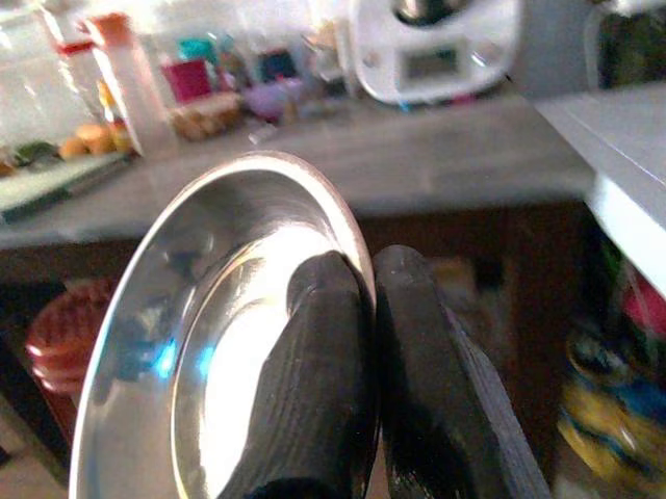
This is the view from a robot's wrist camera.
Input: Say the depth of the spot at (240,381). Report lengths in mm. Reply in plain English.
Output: About 165 millimeters from the camera.
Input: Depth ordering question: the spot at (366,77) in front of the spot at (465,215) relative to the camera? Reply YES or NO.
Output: NO
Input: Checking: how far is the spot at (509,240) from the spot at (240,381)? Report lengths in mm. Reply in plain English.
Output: It's about 315 millimeters.
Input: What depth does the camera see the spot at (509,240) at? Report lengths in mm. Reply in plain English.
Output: 399 millimeters.
